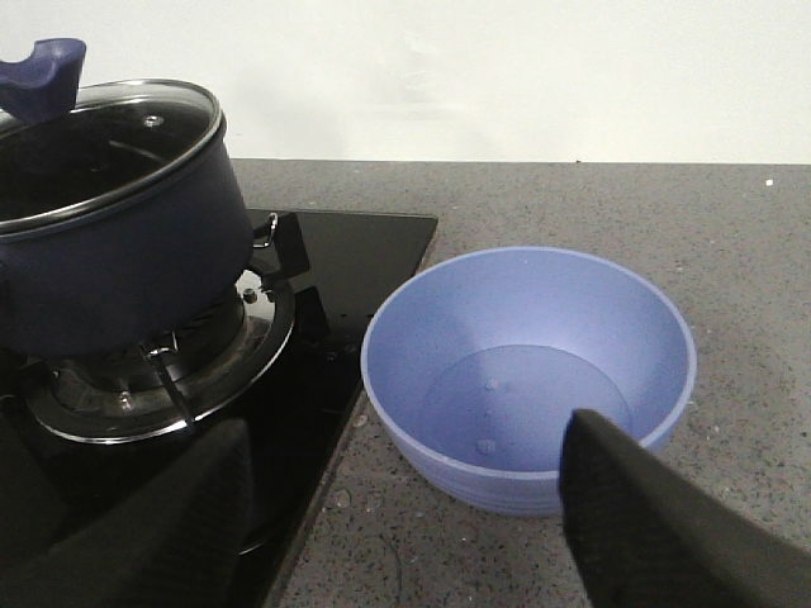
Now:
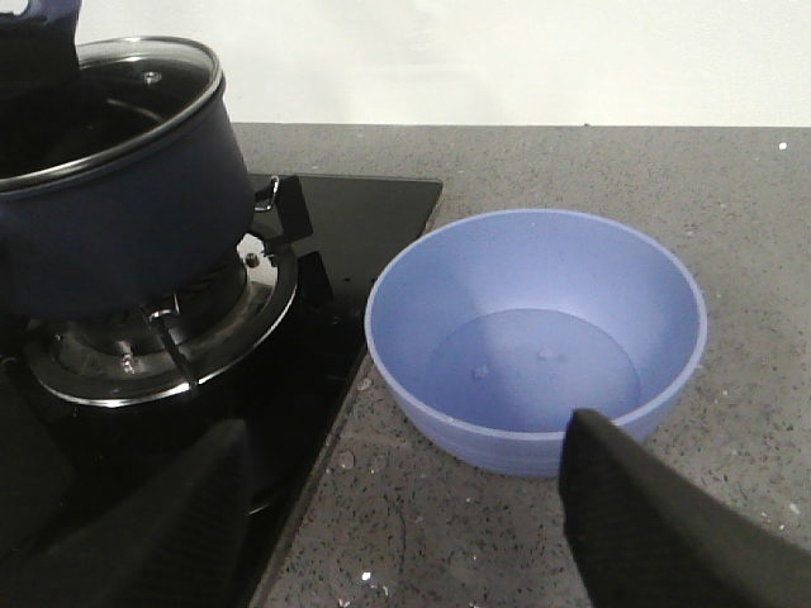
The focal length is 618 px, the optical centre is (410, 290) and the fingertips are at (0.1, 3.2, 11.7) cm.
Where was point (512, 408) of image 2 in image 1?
[507, 446]
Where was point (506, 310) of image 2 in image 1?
[500, 346]
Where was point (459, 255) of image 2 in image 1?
[454, 291]
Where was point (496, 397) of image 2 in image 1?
[490, 434]
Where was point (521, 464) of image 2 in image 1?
[516, 503]
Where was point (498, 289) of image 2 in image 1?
[492, 325]
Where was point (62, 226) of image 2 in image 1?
[64, 266]
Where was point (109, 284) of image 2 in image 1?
[109, 322]
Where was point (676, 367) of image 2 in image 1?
[668, 403]
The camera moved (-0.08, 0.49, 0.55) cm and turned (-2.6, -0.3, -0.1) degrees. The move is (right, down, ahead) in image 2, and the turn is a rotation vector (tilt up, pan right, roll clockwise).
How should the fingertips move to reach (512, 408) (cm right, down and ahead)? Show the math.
In image 1: (507, 446)
Lens distortion: small
With the camera's turn undone = (507, 446) rotated by (2.6, 0.3, 0.1) degrees = (509, 417)
Shift in y = 417 - 408 = 9 px, too small to triangulate
Depth by eye ≈ 31.4 cm
Right of the camera = (x - centre x) · depth / focal length = (512 - 410) · 31.4 / 618 = 5.2 cm
Down from the camera = (y - centre y) · depth / focal length = (408 - 290) · 31.4 / 618 = 6.0 cm
From the fingertips = (right, down, depth) - fingertips = (5.2, 6.0, 31.4) - (0.1, 3.2, 11.7) = (5.1, 2.8, 19.7) cm
If I closed now, would that point be between the fingertips? no
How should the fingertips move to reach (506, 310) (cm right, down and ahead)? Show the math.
In image 1: (500, 346)
Lens distortion: small
With the camera's turn undone = (500, 346) rotated by (2.6, 0.3, 0.1) degrees = (503, 318)
Shift in y = 318 - 310 = 8 px, too small to triangulate
Depth by eye ≈ 35.5 cm
Right of the camera = (x - centre x) · depth / focal length = (506 - 410) · 35.5 / 618 = 5.5 cm
Down from the camera = (y - centre y) · depth / focal length = (310 - 290) · 35.5 / 618 = 1.1 cm
From the fingertips = (right, down, depth) - fingertips = (5.5, 1.1, 35.5) - (0.1, 3.2, 11.7) = (5.4, -2.1, 23.8) cm
If I closed now, would that point be between the fingertips? no
